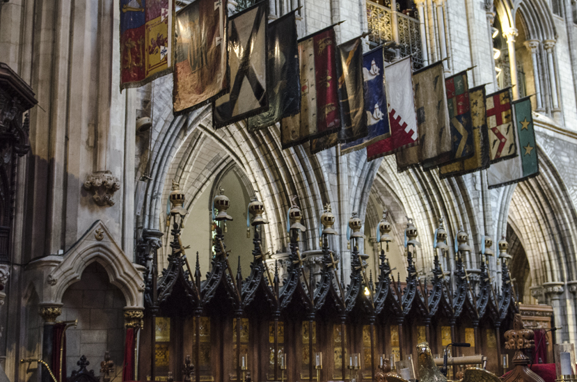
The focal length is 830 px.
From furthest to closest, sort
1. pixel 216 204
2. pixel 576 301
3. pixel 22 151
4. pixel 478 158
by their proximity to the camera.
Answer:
pixel 576 301
pixel 478 158
pixel 216 204
pixel 22 151

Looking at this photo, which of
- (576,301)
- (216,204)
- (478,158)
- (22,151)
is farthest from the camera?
(576,301)

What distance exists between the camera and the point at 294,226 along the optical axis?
13.7 meters

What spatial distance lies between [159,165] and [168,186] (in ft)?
19.0

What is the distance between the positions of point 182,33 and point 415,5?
9790mm

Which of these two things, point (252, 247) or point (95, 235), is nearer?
point (95, 235)

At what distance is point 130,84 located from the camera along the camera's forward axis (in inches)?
425

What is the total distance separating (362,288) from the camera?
1426 cm

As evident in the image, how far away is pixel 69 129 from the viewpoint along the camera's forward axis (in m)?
10.6

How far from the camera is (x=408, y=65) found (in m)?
14.0

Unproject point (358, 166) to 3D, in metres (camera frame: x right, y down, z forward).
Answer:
(1.42, -0.49, 16.71)

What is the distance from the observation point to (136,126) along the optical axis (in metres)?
12.5

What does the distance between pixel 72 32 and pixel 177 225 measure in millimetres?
3121

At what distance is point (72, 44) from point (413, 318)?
7.97 m

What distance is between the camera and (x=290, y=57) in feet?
40.1

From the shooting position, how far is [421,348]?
16.3ft

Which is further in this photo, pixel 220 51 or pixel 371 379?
pixel 371 379

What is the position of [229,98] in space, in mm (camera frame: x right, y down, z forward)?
(-864, -1353, 12107)

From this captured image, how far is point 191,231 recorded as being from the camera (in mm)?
21876

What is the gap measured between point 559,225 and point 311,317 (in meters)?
10.7

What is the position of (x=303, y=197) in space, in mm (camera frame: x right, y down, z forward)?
(282, 120, 15950)

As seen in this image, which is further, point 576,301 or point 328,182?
point 576,301

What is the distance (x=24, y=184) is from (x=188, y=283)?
2.70m
